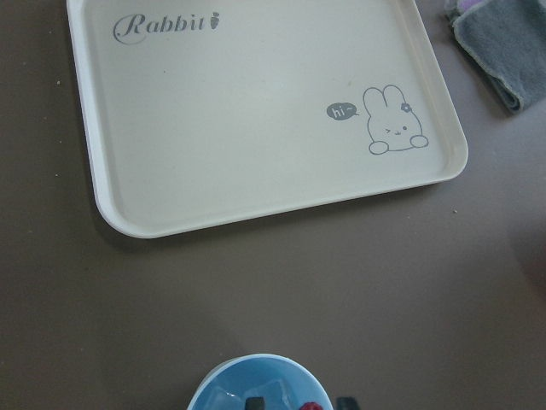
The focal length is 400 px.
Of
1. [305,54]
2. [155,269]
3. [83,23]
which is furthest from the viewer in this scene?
[305,54]

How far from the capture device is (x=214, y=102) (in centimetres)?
31.7

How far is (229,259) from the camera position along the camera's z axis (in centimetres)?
28.8

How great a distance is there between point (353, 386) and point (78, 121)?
0.28 meters

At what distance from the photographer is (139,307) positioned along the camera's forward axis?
0.27 m

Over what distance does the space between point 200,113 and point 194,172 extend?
5.0 cm

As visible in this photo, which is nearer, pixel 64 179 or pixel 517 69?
pixel 64 179

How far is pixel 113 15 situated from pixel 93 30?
21 millimetres

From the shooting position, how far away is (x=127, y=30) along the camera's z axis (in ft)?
1.04

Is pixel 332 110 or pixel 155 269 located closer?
pixel 155 269

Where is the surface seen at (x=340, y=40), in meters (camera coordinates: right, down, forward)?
(0.061, -0.152, 0.362)

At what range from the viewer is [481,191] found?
0.36m

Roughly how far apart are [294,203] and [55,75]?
0.20 m

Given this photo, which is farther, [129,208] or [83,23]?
[83,23]

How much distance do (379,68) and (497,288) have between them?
21.8 cm

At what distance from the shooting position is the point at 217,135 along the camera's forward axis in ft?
1.02

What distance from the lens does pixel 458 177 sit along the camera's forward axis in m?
0.35

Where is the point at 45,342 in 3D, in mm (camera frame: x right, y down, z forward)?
(-143, 85, 249)

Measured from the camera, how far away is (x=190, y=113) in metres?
0.31

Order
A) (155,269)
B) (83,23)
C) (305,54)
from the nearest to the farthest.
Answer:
(155,269) → (83,23) → (305,54)

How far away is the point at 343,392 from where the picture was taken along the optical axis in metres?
0.28

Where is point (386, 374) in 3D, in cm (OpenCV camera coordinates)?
(8.4, 12.3, 29.3)

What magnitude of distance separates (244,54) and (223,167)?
0.343ft
